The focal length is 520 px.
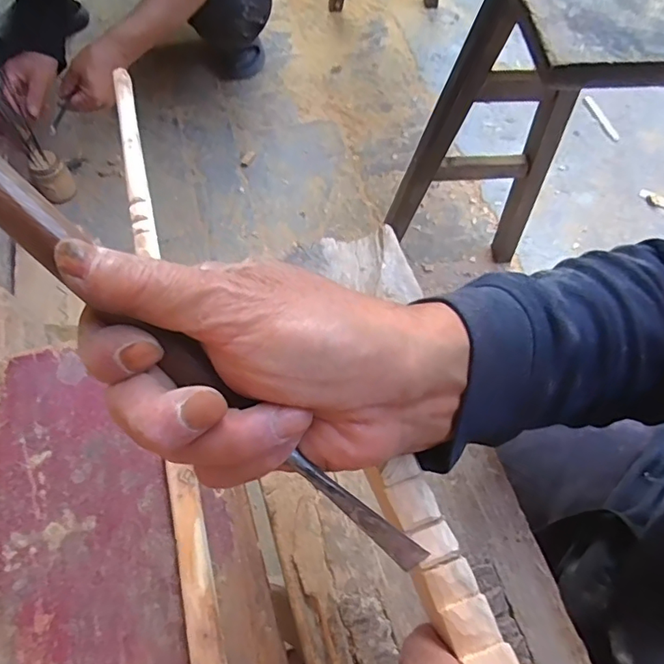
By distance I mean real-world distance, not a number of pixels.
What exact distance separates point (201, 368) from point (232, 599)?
0.732ft

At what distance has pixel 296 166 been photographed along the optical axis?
3.758 ft

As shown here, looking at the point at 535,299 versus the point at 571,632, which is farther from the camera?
the point at 571,632

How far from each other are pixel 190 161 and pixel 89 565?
101.1 cm

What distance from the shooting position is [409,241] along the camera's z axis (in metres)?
1.078

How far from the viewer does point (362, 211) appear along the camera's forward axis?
1.110 meters

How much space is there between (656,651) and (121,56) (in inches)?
39.86

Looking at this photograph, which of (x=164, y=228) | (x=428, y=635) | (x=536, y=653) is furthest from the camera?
(x=164, y=228)

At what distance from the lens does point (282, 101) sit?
1.258 m

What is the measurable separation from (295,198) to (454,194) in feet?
1.111

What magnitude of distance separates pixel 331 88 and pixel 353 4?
31.4cm

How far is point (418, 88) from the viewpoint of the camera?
1.290 metres

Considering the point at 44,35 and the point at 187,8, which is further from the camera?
the point at 44,35

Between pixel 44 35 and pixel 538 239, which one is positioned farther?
pixel 44 35

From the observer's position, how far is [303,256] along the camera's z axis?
451 millimetres

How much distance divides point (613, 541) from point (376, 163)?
0.943 meters

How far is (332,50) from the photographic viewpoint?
4.466 ft

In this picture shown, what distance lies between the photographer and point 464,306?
20.8cm

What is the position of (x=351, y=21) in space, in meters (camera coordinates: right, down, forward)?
(0.046, -0.816, 1.412)

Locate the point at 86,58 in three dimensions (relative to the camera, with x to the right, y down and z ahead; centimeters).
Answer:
(-40.9, -45.4, 85.9)

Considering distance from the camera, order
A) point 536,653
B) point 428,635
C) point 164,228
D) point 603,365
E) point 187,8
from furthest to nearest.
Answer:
point 164,228
point 187,8
point 536,653
point 603,365
point 428,635

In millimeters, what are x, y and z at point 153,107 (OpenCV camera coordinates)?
(-425, -531, 1229)

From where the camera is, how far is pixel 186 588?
0.316 m
